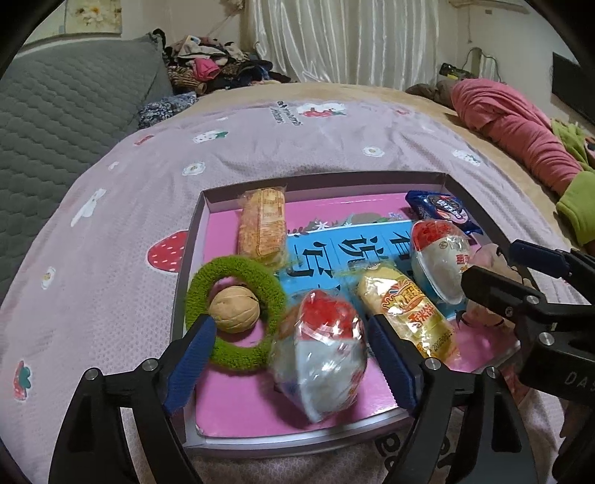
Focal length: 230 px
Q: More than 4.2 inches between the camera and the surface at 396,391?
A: No
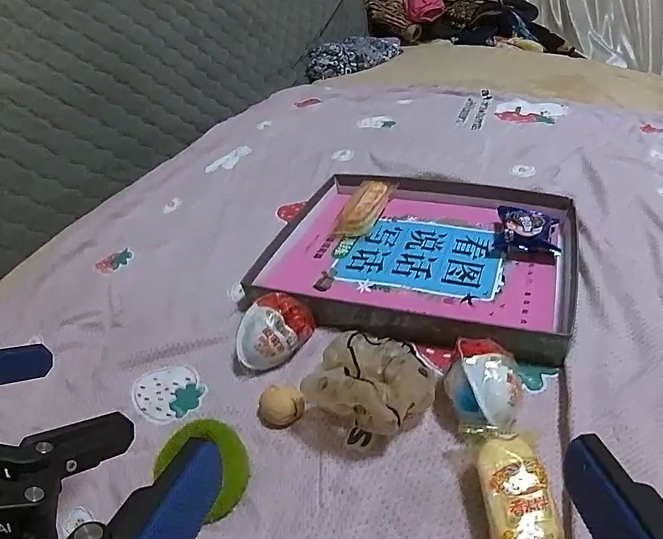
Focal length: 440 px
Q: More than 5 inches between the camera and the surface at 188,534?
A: No
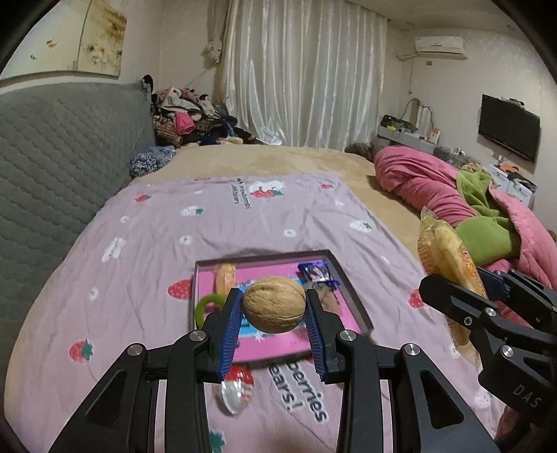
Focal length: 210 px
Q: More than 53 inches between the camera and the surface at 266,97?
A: Yes
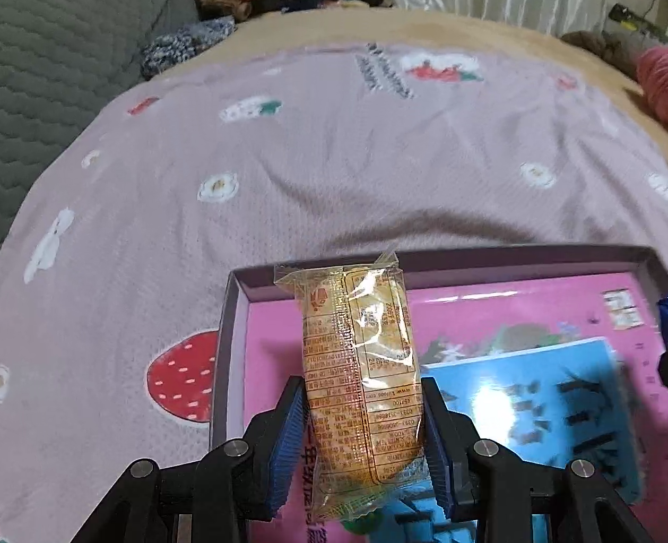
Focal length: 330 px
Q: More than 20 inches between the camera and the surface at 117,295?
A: No
